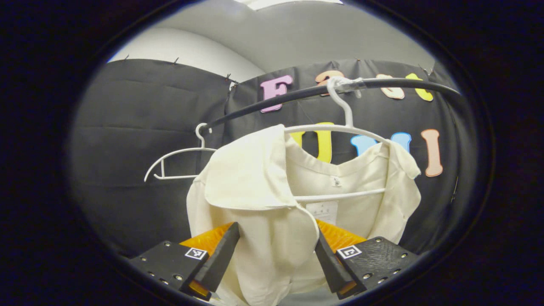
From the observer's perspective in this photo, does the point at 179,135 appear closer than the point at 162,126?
No

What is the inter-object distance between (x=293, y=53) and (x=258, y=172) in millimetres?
2337

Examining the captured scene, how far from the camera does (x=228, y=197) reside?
111 mm

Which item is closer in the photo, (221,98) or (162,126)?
(162,126)

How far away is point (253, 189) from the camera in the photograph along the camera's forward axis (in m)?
0.11

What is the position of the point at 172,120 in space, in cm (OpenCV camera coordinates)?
(-72.1, -28.8, 75.7)

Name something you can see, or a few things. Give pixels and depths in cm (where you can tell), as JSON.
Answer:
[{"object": "dark curved rail", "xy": [297, 94], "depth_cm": 21.5}, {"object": "white hanger", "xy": [346, 127]}, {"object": "paper tag", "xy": [321, 211]}]

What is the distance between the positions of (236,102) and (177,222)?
1.22 m

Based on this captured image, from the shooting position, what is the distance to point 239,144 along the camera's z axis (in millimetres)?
142

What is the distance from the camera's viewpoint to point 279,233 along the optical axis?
0.358 feet

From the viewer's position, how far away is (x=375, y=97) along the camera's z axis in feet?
1.77

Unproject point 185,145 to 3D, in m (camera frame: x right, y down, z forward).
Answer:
(-0.634, -0.087, 0.853)

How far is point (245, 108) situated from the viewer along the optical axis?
297 millimetres

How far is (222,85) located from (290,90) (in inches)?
27.89

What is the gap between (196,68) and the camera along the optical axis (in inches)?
33.56

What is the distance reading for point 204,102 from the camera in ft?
3.16

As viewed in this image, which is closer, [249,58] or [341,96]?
[341,96]

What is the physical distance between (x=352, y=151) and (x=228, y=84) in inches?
50.34
